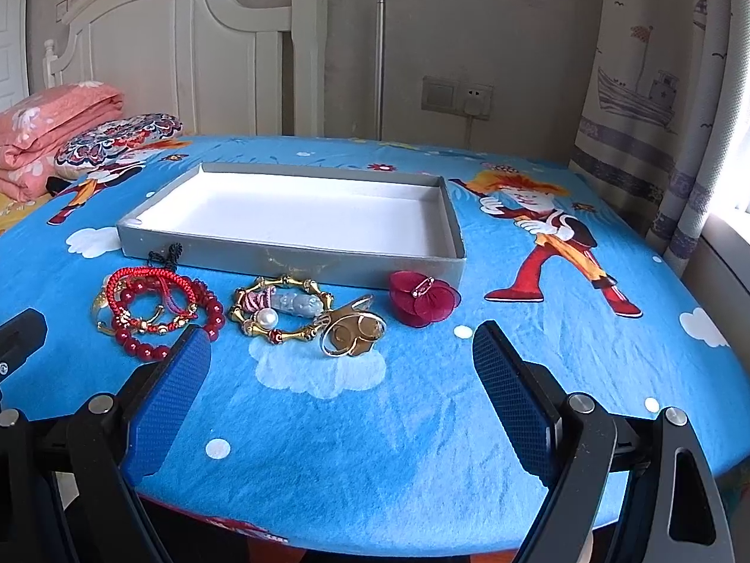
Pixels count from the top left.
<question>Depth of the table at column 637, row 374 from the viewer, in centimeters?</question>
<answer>I'd estimate 17.9 centimeters.</answer>
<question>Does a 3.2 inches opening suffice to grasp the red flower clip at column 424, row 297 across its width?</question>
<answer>Yes</answer>
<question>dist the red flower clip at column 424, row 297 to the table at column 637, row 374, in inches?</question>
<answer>6.7 inches</answer>
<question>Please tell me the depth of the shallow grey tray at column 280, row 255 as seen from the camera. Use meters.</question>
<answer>Close to 0.267 meters.</answer>
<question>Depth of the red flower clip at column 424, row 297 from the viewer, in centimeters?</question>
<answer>Roughly 23.2 centimeters from the viewpoint.</answer>
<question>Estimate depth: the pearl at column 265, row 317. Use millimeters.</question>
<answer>229 millimeters, roughly.</answer>
